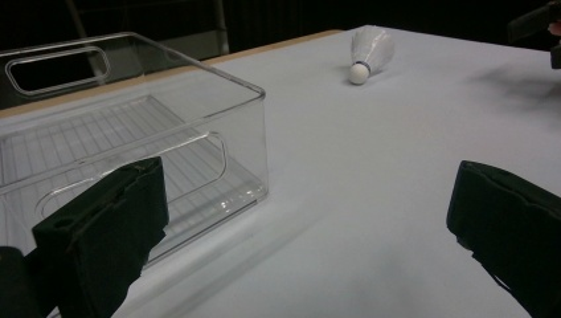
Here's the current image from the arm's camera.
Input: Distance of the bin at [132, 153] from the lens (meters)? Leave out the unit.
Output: 0.124
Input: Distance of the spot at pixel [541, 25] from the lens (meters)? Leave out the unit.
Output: 0.329
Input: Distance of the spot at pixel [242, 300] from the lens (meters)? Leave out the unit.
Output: 0.148
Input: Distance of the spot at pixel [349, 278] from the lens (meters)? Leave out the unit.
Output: 0.156
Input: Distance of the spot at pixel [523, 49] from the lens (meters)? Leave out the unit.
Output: 0.478
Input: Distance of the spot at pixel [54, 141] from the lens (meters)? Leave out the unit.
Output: 0.284
